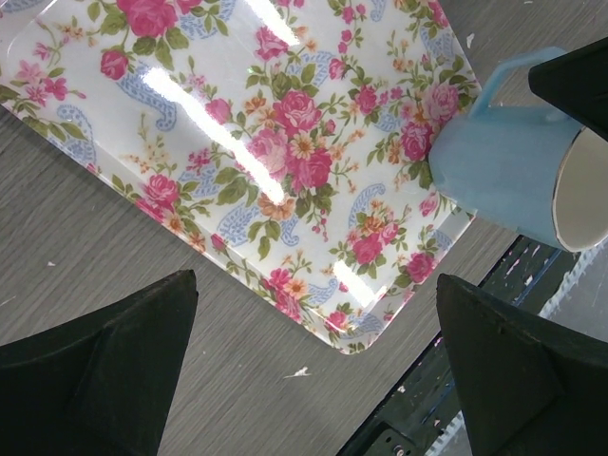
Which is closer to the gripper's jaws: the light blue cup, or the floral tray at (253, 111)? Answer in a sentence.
That's the floral tray.
